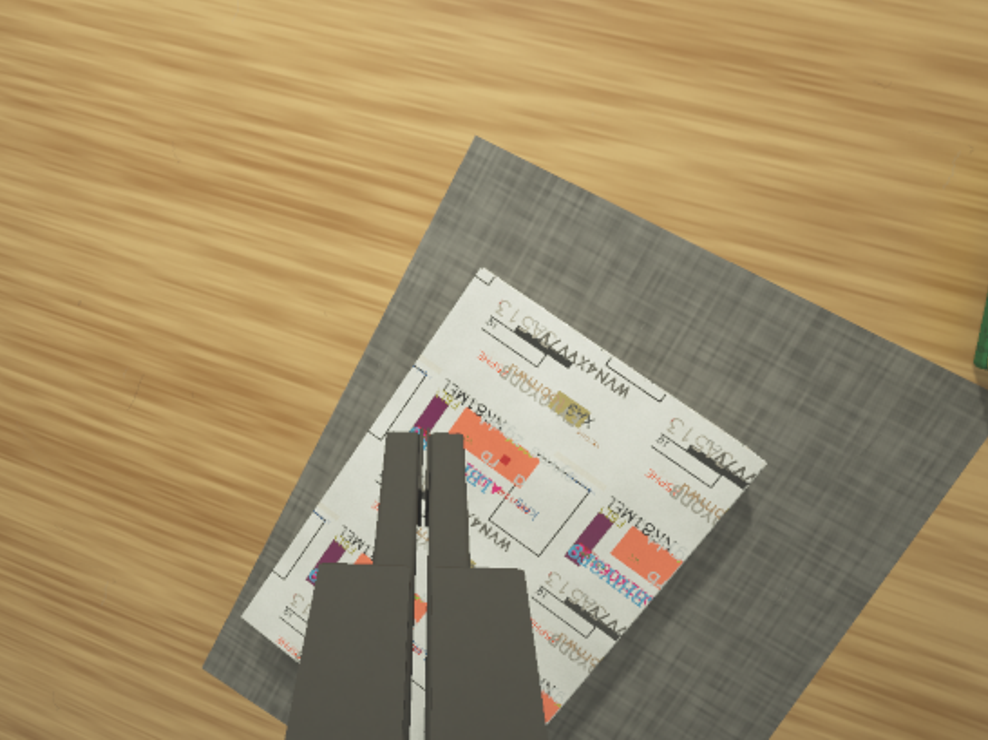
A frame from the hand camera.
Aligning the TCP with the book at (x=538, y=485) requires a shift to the right.
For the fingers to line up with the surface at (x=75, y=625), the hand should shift 7.9 inches to the left.
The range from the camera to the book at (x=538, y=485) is 9.4 inches.
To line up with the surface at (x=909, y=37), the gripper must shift right.
